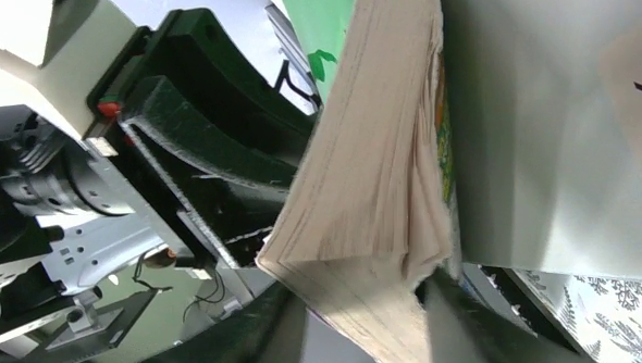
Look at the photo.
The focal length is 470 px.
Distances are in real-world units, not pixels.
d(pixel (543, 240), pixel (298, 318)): 9.8 centimetres
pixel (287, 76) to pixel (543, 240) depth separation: 64.8 centimetres
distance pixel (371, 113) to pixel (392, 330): 6.7 centimetres
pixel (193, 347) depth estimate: 8.3 centimetres
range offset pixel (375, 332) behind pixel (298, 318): 2.6 centimetres
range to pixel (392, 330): 14.3 centimetres
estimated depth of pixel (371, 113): 13.3 centimetres
